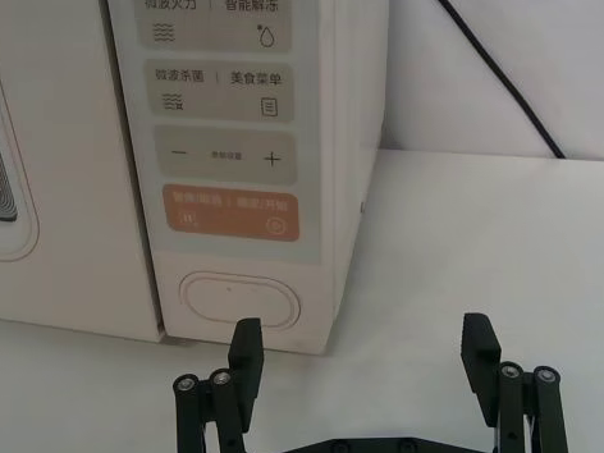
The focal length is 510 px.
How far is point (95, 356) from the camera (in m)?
0.256
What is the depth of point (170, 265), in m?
0.229
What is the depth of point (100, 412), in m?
0.227
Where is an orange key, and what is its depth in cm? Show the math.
Location: (230, 211)
Endpoints: (165, 207), (298, 218)
Size in the image = sqrt((298 - 165)**2 + (218 - 207)**2) = 133 px
True size ~ 5.8 cm
Depth = focal length * true size / size in the image = 510 * 5.8 / 133 = 22.2 cm
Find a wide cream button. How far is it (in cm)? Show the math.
Location: (243, 302)
Endpoints: (179, 291), (299, 307)
Size in the image = sqrt((299 - 179)**2 + (307 - 291)**2) = 121 px
True size ~ 5.7 cm
Depth = focal length * true size / size in the image = 510 * 5.7 / 121 = 24.0 cm
